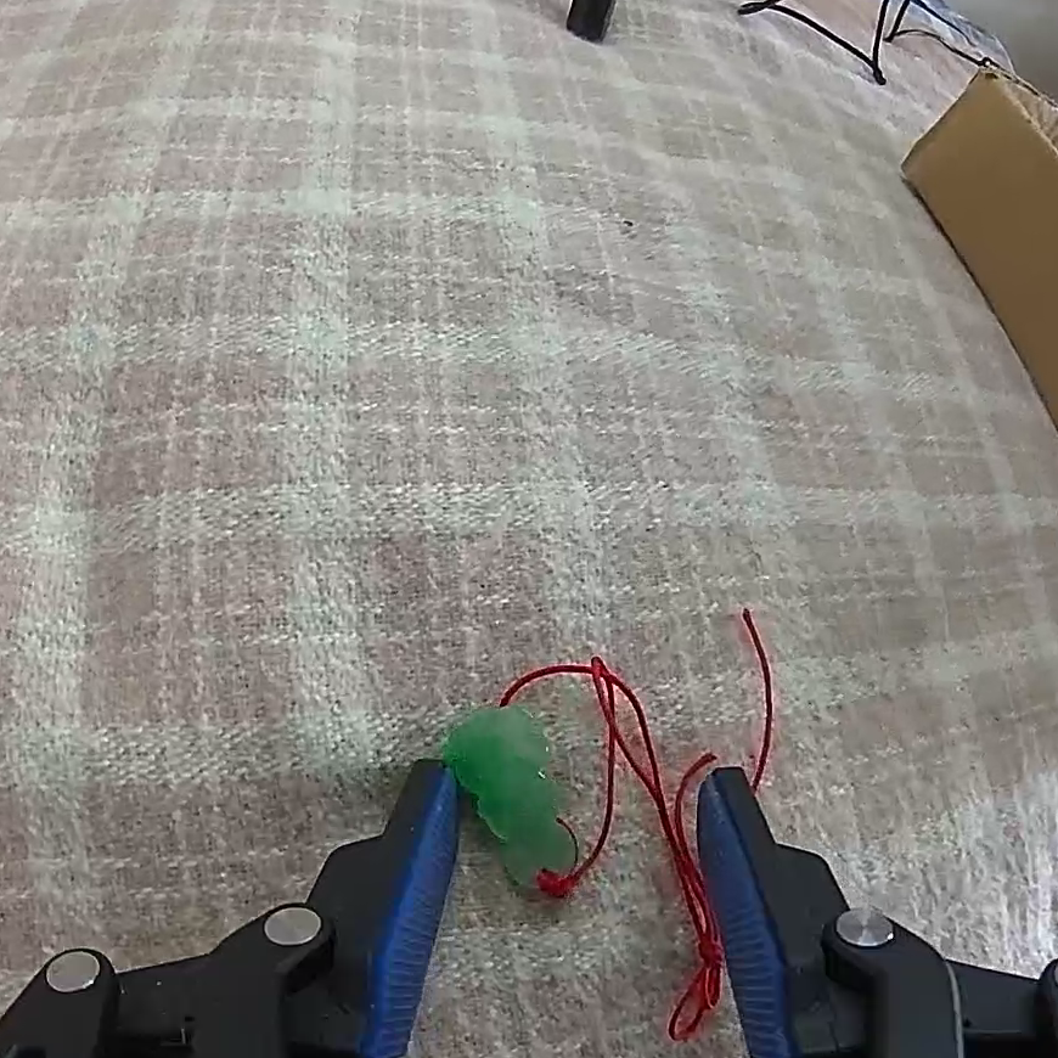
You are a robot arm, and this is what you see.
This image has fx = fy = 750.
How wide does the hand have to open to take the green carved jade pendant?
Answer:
0.014 meters
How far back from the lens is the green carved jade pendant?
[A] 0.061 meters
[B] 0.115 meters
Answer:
B
